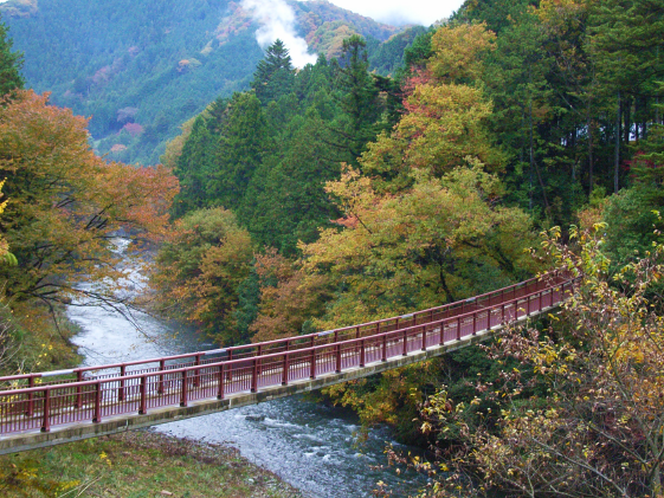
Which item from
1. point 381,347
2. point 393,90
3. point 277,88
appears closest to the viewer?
point 381,347

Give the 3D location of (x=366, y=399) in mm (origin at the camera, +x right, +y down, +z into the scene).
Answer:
(1336, 5896, 22924)

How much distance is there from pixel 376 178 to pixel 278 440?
14.7m

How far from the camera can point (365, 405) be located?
2332 cm

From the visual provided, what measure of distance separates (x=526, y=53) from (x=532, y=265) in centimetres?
1242

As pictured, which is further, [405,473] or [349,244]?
[349,244]

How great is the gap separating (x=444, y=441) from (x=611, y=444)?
878 centimetres

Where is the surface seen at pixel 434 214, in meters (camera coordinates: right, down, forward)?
(3.89, -1.31, 22.03)

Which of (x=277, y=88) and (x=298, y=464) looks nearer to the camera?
(x=298, y=464)

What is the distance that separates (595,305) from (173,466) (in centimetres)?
1521

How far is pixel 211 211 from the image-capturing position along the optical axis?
142 ft

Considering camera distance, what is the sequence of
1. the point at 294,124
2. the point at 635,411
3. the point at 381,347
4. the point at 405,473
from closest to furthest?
the point at 635,411 < the point at 381,347 < the point at 405,473 < the point at 294,124

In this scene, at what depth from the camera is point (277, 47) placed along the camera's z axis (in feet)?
219

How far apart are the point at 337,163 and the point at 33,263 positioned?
19.6 meters

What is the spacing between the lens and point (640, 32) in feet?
78.6

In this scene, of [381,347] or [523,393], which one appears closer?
[381,347]

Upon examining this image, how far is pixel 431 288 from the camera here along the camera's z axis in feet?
79.6

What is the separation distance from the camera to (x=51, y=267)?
21.4 m

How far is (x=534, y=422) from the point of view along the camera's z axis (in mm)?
10256

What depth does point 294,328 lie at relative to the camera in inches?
1249

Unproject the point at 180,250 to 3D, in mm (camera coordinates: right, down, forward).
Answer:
(-10410, 76, 39371)

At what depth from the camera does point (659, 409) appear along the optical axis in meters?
9.20

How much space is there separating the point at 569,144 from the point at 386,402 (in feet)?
65.9
